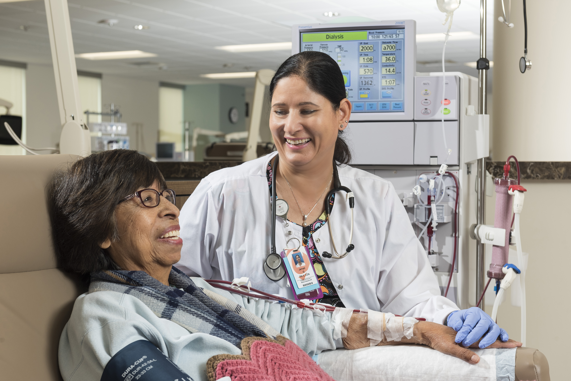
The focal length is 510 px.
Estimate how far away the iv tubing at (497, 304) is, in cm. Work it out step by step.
Edges: (502, 287), (492, 319)
Actual size ≈ 11.9 cm
Apparent size = √((502 - 492)² + (319 - 287)²) = 34 px
Distance = focal length · actual size / apparent size = 510 · 11.9 / 34 = 178.5 cm
